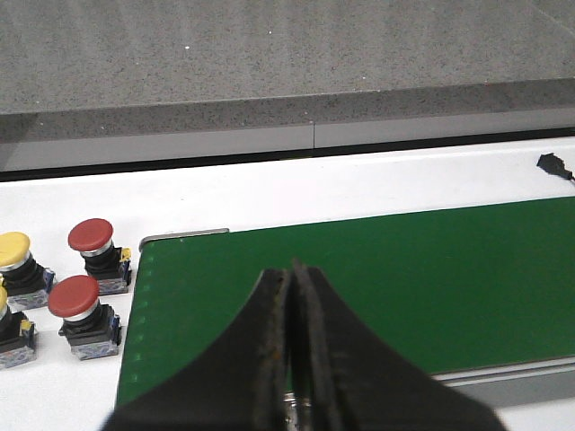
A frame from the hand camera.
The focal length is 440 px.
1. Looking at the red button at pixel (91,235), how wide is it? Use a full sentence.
The physical width of the red button at pixel (91,235) comes out to 3.6 centimetres.
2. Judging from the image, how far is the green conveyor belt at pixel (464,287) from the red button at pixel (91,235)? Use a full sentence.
The estimated distance from the red button at pixel (91,235) to the green conveyor belt at pixel (464,287) is 31.5 centimetres.
